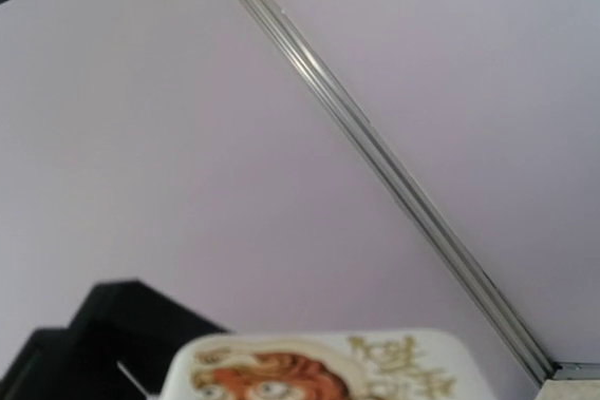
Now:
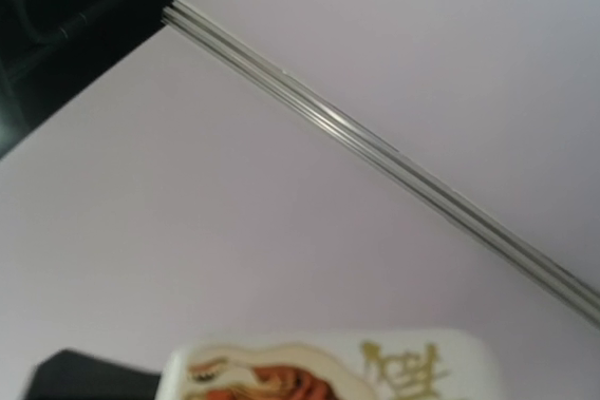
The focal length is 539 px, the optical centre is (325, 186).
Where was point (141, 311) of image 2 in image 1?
[76, 207]
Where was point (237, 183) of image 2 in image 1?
[204, 104]
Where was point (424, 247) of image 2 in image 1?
[366, 219]
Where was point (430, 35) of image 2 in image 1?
[439, 20]
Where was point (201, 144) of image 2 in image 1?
[179, 55]
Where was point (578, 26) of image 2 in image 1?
[584, 60]
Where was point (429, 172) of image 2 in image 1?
[391, 149]
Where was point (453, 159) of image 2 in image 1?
[419, 144]
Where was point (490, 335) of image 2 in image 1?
[405, 319]
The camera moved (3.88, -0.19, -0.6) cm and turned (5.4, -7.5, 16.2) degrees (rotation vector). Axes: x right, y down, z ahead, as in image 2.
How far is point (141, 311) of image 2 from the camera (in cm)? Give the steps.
In image 1: (76, 207)
Lens distortion: too large to triangulate
Estimated depth ≈ 63.8 cm
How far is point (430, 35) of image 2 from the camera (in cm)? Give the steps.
In image 1: (439, 20)
Lens distortion: small
Corrected for the turn = (439, 20) rotated by (-5.4, 7.5, -16.2) degrees = (465, 34)
Shift in x = 465 - 430 = 35 px
Pixels from centre = 465 - 325 = 140 px
Depth = (focal length × move right - pixels from centre × move ahead) / shift = (539 × 3.88 - 140 × (-0.6)) / 35 = (2091.32 - (-84)) / 35 = 2175.32 / 35 = 62.2 cm
